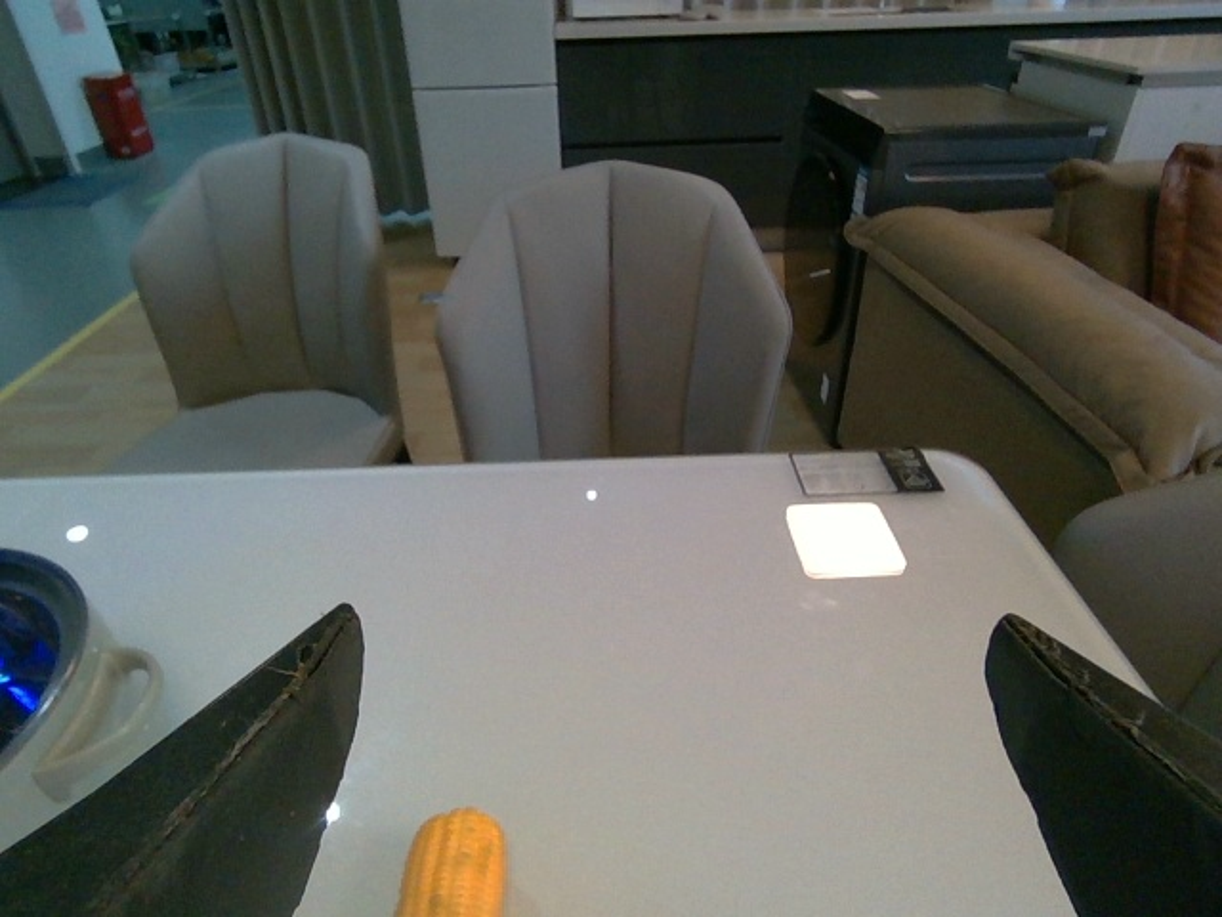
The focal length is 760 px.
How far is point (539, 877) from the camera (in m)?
0.413
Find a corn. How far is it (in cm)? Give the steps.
Location: (455, 860)
Endpoints: (407, 862), (505, 862)
Span in the image = 505 - 407 = 98 px
Physical span ~ 4.7 cm
Distance from the camera = focal length * physical span / span in the image = 760 * 4.7 / 98 = 36.4 cm
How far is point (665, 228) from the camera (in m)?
1.038
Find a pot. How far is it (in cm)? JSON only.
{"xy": [79, 696], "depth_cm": 36.8}
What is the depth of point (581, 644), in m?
0.580
